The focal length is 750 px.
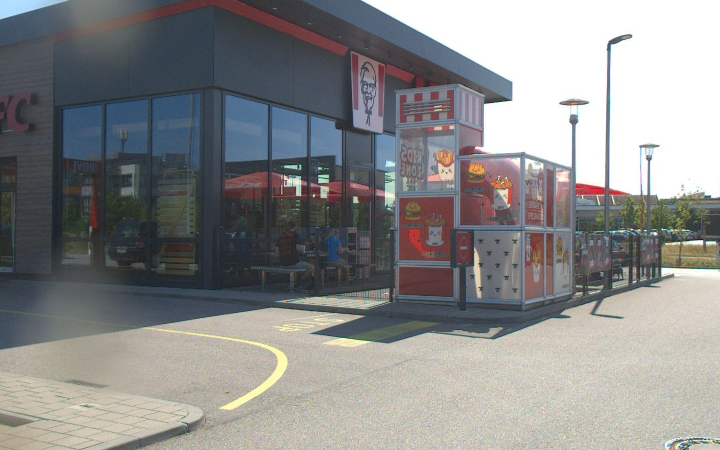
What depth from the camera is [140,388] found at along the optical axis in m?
6.93

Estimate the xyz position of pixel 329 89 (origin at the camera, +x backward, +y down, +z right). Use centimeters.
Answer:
(-1960, -337, -80)

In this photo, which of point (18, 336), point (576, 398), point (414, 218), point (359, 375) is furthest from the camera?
point (414, 218)

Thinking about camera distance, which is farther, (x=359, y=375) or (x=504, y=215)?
(x=504, y=215)

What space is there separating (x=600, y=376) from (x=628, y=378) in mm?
283

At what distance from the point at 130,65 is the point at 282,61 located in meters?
3.45

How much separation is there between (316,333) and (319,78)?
33.3 ft

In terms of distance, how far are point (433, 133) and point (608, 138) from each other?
6066 millimetres

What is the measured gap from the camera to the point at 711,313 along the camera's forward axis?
13.9 meters

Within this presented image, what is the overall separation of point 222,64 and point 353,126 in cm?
544

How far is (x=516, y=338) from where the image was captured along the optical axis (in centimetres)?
1016

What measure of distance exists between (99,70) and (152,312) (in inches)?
295

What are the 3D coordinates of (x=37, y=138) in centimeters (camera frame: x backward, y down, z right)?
(-1870, -207, -802)

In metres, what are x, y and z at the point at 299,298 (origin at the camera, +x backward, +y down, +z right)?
(-14.00, 1.31, -1.12)

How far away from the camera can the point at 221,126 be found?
1618cm

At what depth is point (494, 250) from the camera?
42.3 feet

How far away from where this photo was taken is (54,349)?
29.4 ft

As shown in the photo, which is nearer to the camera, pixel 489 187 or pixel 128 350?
pixel 128 350

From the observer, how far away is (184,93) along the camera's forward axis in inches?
645

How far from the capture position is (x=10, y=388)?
659 cm

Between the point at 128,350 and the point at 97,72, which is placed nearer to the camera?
the point at 128,350

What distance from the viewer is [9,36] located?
744 inches

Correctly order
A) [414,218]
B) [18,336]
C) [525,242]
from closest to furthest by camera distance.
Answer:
1. [18,336]
2. [525,242]
3. [414,218]
